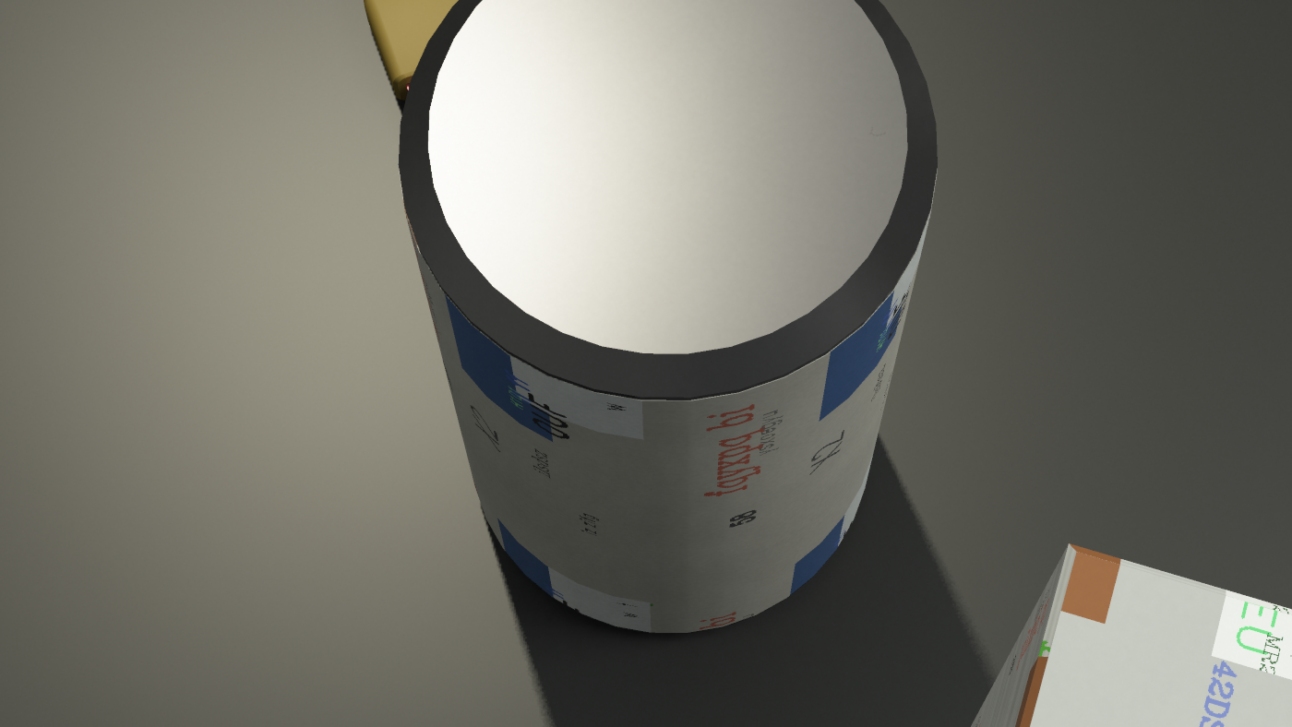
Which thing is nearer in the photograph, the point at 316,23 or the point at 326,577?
the point at 326,577

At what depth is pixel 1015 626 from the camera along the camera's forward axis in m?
0.402

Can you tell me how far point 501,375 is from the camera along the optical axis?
0.999 feet

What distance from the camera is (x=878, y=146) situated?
29.8cm

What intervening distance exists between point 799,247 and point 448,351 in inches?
2.19

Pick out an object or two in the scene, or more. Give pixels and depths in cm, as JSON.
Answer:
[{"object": "can", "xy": [668, 282], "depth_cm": 29.2}]

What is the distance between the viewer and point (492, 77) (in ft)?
0.988

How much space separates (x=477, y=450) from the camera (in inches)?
14.08

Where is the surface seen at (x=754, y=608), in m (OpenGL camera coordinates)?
(0.017, -0.039, -0.393)

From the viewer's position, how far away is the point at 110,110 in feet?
1.430

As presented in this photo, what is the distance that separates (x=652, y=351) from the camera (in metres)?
0.289

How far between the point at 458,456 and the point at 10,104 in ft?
0.342

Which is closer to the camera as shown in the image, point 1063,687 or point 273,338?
point 1063,687

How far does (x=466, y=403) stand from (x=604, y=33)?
0.061 m

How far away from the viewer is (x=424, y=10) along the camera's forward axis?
0.432 metres

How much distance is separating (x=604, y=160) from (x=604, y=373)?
0.087ft

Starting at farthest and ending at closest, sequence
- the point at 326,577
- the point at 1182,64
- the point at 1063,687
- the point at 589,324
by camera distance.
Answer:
the point at 1182,64
the point at 326,577
the point at 589,324
the point at 1063,687

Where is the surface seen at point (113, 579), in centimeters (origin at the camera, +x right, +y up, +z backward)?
(-8.8, -3.6, -40.6)
